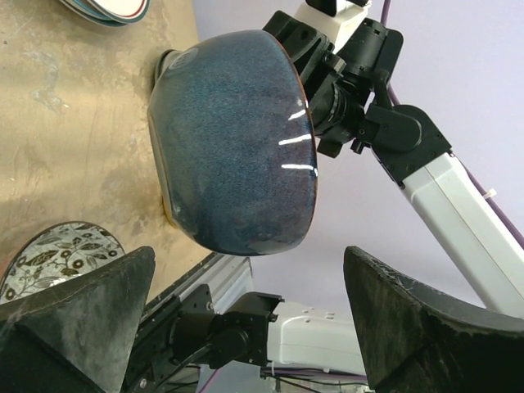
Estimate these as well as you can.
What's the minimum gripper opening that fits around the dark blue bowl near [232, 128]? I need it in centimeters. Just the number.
8.2
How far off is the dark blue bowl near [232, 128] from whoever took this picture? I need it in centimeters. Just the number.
14.3
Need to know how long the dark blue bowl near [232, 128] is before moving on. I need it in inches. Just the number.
4.6
